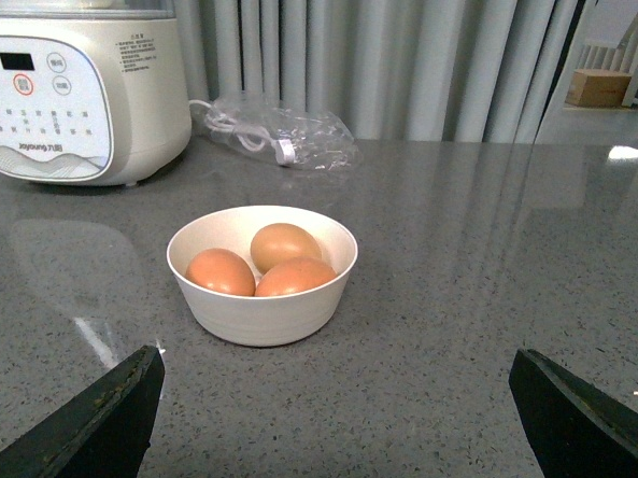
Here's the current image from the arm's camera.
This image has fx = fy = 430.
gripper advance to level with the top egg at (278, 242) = 17.8 centimetres
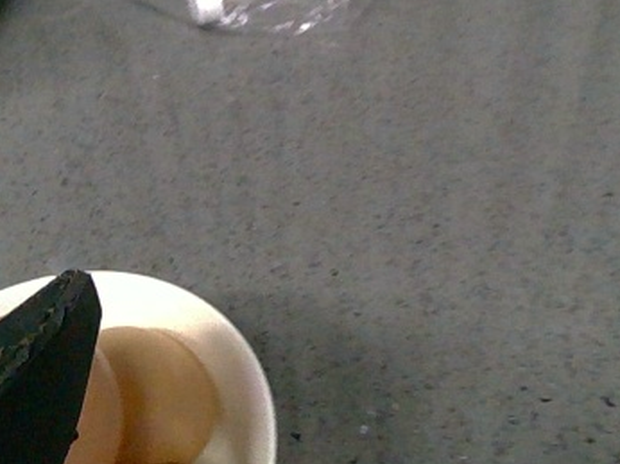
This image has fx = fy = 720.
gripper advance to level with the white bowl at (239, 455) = 5.0 centimetres
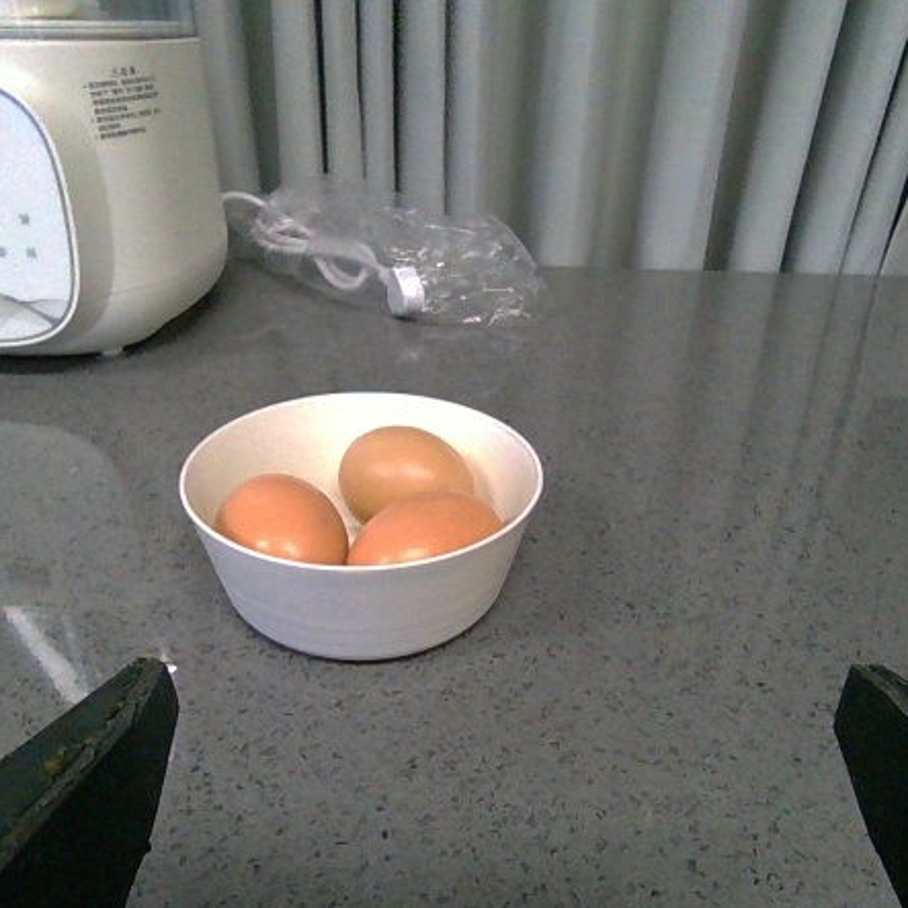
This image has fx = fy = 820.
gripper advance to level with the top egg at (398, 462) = 17.8 centimetres
